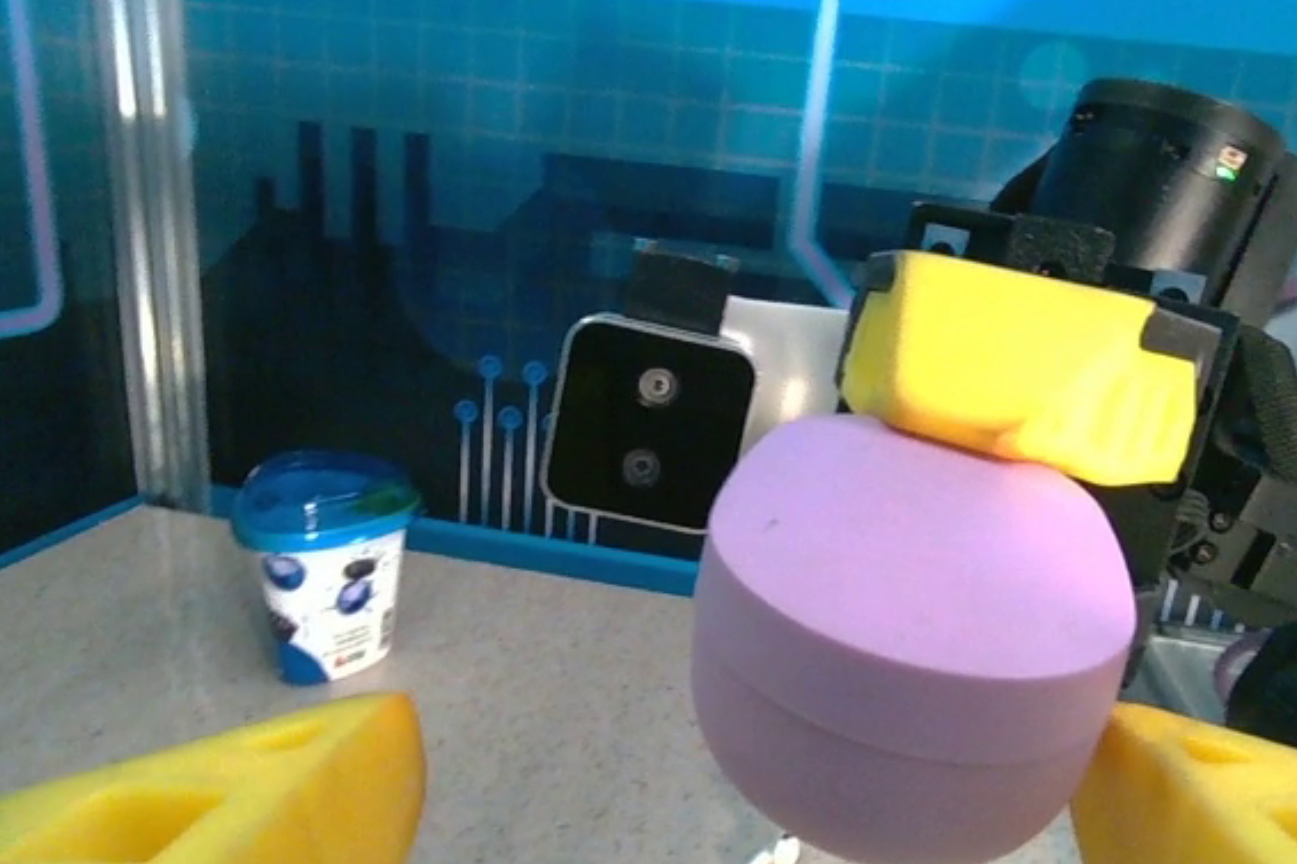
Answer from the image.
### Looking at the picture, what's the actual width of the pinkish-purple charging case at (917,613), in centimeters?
3.9 centimeters

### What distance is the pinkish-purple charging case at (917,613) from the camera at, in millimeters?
77 millimeters

